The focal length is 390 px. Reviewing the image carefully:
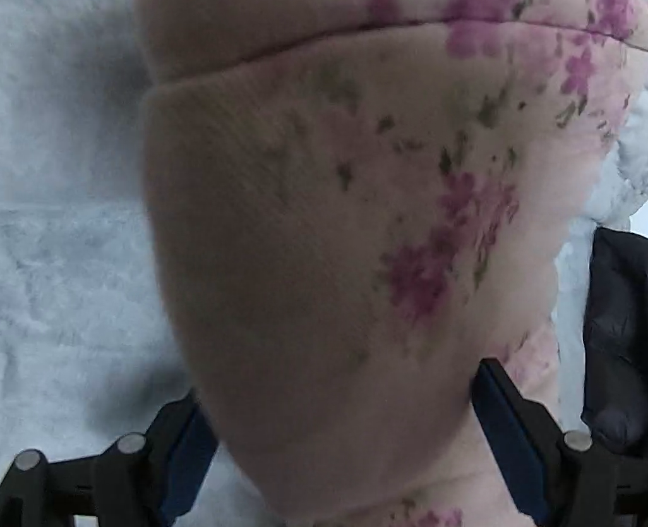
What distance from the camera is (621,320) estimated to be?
0.372 metres

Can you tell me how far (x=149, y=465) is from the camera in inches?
2.59

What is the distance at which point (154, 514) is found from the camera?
5.6 cm

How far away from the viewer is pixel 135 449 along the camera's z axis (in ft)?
0.223

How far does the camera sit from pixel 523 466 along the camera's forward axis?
2.80 inches

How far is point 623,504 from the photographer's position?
52 mm

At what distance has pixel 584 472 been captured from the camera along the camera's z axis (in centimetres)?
5.6

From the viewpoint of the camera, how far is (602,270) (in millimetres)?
445

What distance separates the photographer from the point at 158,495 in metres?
0.060
